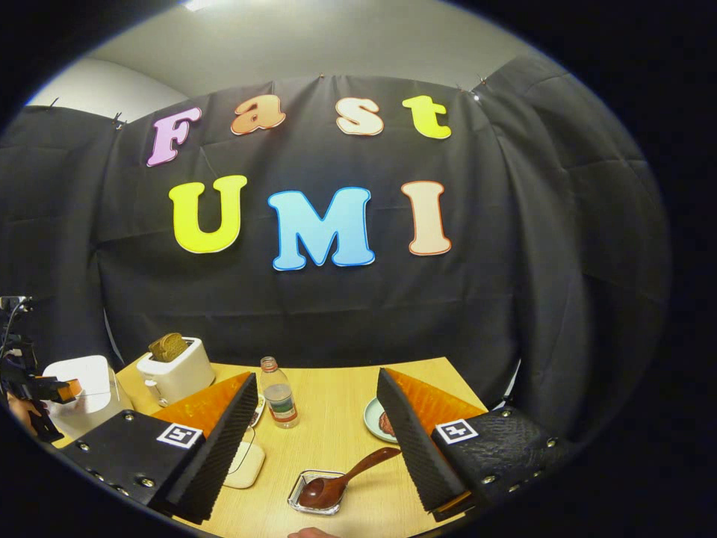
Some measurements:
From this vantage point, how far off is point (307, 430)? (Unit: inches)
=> Its depth is about 15.6 inches.
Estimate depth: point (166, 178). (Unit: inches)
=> Roughly 25.1 inches.
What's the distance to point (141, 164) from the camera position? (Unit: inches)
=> About 23.5 inches.
